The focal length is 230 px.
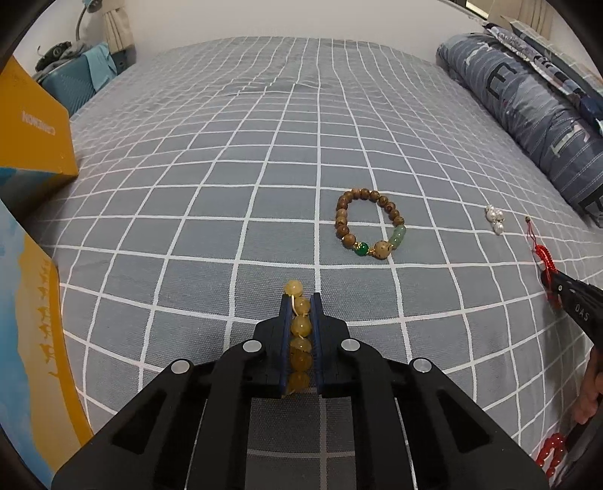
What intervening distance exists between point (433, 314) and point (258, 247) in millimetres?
120

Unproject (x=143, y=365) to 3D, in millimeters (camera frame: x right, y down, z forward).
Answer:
(-88, 67, 96)

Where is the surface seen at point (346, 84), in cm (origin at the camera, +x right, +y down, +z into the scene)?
(10.3, -36.4, 41.9)

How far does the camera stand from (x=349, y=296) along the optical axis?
130 mm

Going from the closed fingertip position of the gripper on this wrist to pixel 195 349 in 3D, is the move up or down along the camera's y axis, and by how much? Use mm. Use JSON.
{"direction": "down", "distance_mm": 20}

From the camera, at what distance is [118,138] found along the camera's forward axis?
0.853 feet

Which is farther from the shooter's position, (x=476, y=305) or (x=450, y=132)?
(x=450, y=132)

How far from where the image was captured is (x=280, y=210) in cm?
16.8

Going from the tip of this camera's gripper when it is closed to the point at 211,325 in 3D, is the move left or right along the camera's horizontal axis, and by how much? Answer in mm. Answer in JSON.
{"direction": "left", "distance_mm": 48}

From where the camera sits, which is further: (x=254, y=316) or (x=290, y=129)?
(x=290, y=129)

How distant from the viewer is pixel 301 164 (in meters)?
0.205

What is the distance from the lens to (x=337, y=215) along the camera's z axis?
0.161 m

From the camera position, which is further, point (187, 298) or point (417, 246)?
point (417, 246)

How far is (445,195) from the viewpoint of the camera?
7.70 inches

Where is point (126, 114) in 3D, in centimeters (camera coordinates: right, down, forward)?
(-37.4, -28.8, 33.2)

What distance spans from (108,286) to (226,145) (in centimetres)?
18.3

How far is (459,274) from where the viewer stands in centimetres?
14.1

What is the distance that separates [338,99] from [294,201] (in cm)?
29.8

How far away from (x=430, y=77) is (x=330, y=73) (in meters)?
0.414

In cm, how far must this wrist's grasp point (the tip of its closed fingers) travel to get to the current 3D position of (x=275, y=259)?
3.4

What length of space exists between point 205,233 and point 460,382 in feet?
0.636

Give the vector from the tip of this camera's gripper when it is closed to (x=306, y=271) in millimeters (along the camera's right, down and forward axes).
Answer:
(4, -20, 8)

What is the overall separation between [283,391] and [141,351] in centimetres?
9.6

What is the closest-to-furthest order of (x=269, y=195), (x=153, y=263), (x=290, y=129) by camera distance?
(x=153, y=263)
(x=269, y=195)
(x=290, y=129)

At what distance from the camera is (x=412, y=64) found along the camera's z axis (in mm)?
586

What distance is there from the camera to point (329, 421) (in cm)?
8.9

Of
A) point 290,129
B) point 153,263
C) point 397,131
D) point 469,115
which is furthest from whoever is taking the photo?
point 469,115
